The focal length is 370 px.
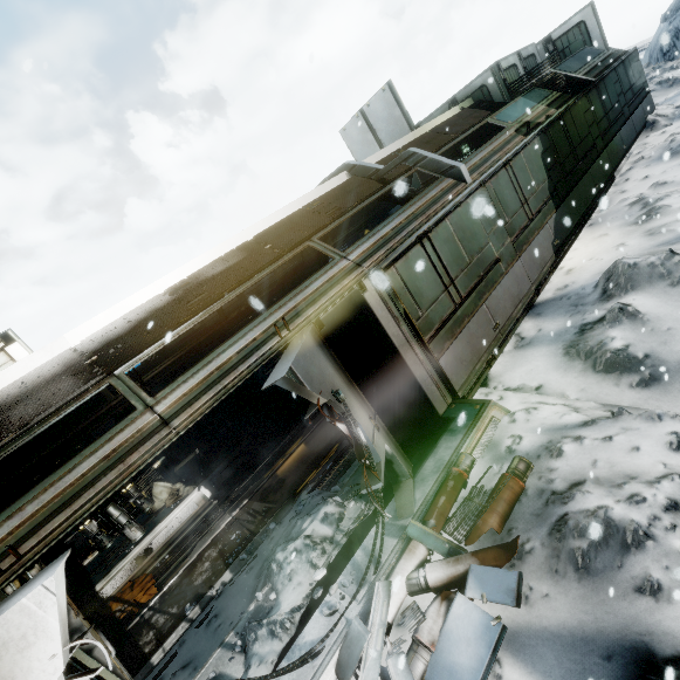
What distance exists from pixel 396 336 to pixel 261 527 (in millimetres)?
4836

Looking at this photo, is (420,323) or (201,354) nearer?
(420,323)

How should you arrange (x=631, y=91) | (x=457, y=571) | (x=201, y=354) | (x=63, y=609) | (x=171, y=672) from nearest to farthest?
(x=63, y=609) < (x=457, y=571) < (x=171, y=672) < (x=201, y=354) < (x=631, y=91)

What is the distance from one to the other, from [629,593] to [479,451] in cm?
244

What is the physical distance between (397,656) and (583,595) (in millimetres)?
1821

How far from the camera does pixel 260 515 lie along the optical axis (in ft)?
26.1

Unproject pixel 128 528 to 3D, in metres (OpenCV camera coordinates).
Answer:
(-5.22, 4.66, 9.37)

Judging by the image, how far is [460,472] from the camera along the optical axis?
5.02 m

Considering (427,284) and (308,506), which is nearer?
(427,284)

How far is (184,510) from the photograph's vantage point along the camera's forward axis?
9.71 meters

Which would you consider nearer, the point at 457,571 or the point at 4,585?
the point at 4,585

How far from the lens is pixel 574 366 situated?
19.6 feet

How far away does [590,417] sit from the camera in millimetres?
4865

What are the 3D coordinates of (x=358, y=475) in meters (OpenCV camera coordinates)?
(0.33, 2.31, 6.32)

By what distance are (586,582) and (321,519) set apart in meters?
3.51

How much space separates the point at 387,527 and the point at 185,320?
435 cm

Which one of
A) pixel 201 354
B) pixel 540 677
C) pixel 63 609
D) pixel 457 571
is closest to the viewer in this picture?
pixel 63 609

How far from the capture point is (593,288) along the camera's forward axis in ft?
23.6

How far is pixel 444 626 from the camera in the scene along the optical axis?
11.7 feet

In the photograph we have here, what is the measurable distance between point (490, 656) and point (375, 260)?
16.7 ft

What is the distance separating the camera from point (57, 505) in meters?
3.70

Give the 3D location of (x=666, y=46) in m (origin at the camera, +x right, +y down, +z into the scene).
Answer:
(20.87, -18.75, 23.48)

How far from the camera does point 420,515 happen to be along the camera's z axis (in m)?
4.83
